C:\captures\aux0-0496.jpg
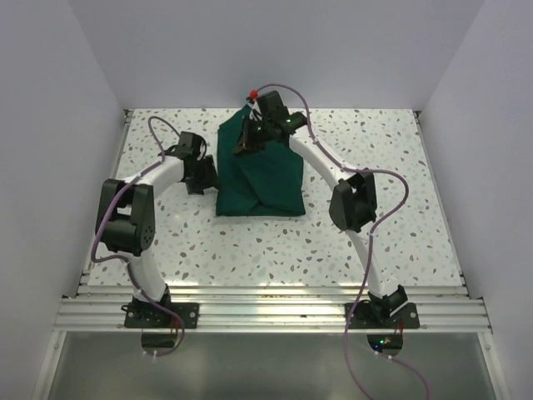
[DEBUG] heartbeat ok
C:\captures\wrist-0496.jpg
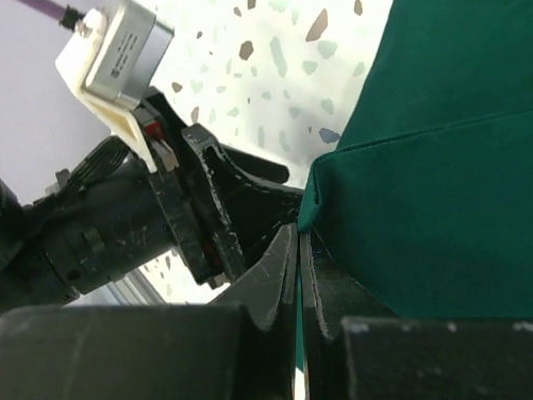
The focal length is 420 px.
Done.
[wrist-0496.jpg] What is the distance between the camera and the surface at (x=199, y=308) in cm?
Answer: 3.5
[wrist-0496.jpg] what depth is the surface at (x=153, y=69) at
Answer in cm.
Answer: 18.0
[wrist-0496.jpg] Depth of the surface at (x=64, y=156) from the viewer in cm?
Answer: 60.5
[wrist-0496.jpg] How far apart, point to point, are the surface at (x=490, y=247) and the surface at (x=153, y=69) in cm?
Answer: 15.6
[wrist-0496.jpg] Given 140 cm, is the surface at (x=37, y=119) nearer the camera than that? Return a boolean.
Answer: True
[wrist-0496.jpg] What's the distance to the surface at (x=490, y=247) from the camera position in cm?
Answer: 15.8
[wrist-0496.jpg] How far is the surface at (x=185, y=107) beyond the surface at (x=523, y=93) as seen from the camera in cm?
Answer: 24.8
